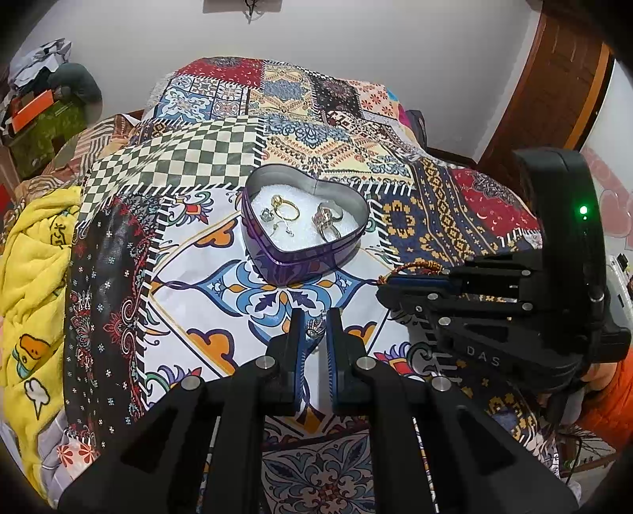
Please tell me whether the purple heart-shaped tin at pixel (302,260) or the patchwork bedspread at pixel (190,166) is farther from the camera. The patchwork bedspread.
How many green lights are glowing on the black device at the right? There is one green light glowing on it.
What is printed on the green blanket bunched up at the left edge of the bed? The blanket at the left edge is yellow, not green, and it has cartoon-like figures on it.
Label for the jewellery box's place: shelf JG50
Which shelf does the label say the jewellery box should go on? The label says it should go on shelf JG50.
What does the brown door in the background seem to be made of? The door seems to be made of wood.
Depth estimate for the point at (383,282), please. 17.9 centimetres.
